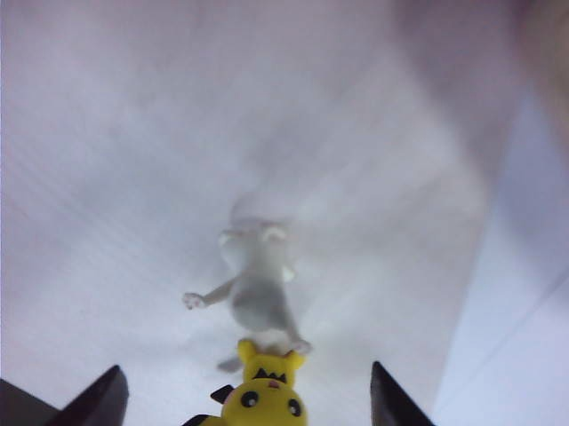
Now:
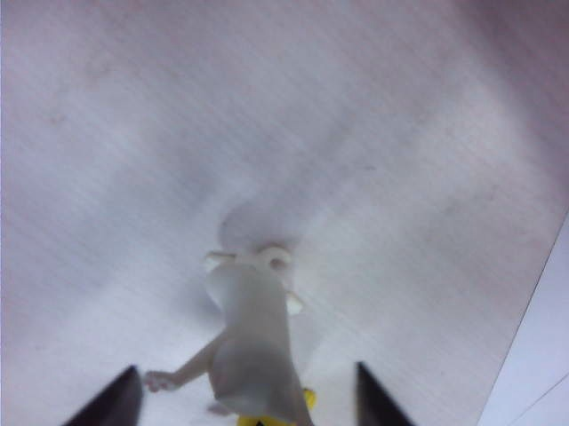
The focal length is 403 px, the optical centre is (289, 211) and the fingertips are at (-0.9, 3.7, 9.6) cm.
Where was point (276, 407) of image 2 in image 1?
[275, 316]
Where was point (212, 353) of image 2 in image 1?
[229, 287]
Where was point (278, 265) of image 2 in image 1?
[275, 240]
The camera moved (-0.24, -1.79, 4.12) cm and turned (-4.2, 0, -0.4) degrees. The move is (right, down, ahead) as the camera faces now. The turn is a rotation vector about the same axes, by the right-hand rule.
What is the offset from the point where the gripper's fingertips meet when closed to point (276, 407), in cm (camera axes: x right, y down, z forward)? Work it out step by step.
Match in image 1: (275, 316)
Lens distortion: small
Corrected for the turn = (275, 316) rotated by (4.2, 0, 0.4) degrees = (275, 285)
Disparity in y = 285 - 407 = -122 px
Pixels from centre = 285 - 211 = 74 px
Depth = (focal length * move down - pixels from centre * move ahead) / disparity = (403 * (-1.79) - 74 * 4.12) / (-122) = (-721.37 - 304.88) / (-122) = -1026.25 / (-122) = 8.4 cm
Right of the camera = (x - centre x) * depth / focal length = (276 - 289) * 8.4 / 403 = -0.3 cm
Down from the camera = (y - centre y) * depth / focal length = (407 - 211) * 8.4 / 403 = 4.1 cm
From the fingertips = (right, down, depth) - fingertips = (-0.3, 4.1, 8.4) - (-0.9, 3.7, 9.6) = (0.6, 0.4, -1.2) cm
Is that point where the fingertips would close? yes
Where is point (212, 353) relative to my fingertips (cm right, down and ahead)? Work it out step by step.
Match in image 1: (229, 287)
Lens distortion: small
Corrected for the turn = (229, 287) rotated by (4.2, 0, 0.4) degrees = (229, 256)
Disparity in y = 256 - 353 = -97 px
Pixels from centre = 256 - 211 = 45 px
Depth = (focal length * move down - pixels from centre * move ahead) / disparity = (403 * (-1.79) - 45 * 4.12) / (-97) = (-721.37 - 185.4) / (-97) = -906.77 / (-97) = 9.3 cm
Right of the camera = (x - centre x) * depth / focal length = (212 - 289) * 9.3 / 403 = -1.8 cm
Down from the camera = (y - centre y) * depth / focal length = (353 - 211) * 9.3 / 403 = 3.3 cm
From the fingertips = (right, down, depth) - fingertips = (-1.8, 3.3, 9.3) - (-0.9, 3.7, 9.6) = (-0.9, -0.4, -0.3) cm
Is that point where the fingertips would close? yes
